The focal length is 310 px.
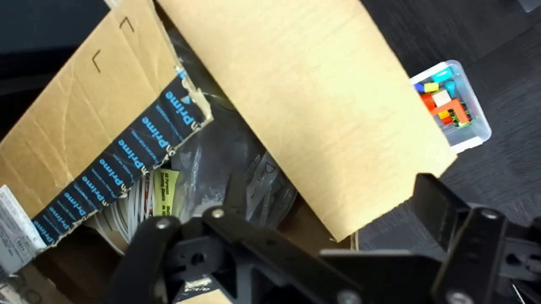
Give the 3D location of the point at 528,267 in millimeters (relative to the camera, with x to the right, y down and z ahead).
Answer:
(93, 42, 113)

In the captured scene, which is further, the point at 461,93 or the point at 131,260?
the point at 461,93

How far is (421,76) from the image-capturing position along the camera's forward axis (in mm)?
1142

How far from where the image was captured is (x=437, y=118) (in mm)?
1241

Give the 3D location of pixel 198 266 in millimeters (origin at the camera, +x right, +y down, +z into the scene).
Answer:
(-27, 42, 114)

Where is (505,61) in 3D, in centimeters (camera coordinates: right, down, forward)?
(84.2, -33.4, 112.4)

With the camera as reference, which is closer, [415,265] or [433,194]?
[415,265]

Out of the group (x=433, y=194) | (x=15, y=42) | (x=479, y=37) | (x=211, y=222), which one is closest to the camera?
(x=211, y=222)

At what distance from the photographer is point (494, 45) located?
1.116 meters

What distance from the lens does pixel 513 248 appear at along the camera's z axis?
0.364 feet

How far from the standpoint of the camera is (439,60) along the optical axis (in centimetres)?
118.1

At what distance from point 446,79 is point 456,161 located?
0.355 metres

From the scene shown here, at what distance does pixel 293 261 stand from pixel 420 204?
9.7 centimetres

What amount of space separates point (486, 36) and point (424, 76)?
0.828ft

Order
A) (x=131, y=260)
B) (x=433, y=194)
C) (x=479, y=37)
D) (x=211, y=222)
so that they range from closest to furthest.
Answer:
(x=131, y=260)
(x=211, y=222)
(x=433, y=194)
(x=479, y=37)

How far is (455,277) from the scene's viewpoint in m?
0.076

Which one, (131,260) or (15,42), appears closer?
(131,260)

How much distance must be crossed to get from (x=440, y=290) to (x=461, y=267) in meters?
0.013

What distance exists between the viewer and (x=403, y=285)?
0.084m

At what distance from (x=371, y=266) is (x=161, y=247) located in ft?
0.208

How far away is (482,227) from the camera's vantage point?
0.105m

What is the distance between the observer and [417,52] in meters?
1.193

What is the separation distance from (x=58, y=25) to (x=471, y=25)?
1.258 m
